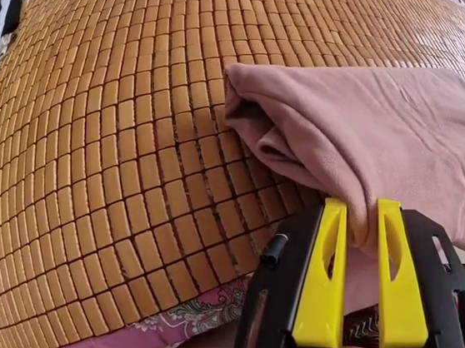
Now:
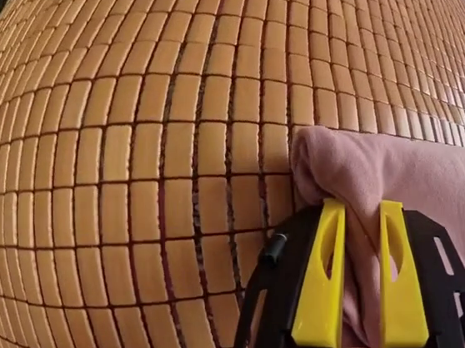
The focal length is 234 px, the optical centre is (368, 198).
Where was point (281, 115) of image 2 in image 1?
[219, 75]
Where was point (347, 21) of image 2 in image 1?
[257, 11]
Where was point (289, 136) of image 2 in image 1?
[226, 85]
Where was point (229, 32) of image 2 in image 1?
[179, 40]
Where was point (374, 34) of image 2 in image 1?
[280, 14]
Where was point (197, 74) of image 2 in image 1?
[165, 65]
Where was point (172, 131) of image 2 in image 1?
[156, 98]
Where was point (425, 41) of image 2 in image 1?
[328, 7]
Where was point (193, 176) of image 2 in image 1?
[172, 117]
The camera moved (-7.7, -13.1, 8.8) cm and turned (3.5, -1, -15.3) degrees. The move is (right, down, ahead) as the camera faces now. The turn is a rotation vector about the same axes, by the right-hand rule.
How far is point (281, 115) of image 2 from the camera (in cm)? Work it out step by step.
Same point in image 1: (219, 75)
Lens distortion: too large to triangulate
Depth ≈ 19.1 cm
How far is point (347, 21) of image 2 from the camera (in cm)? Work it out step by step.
Same point in image 1: (257, 11)
Lens distortion: too large to triangulate
Depth ≈ 26.5 cm
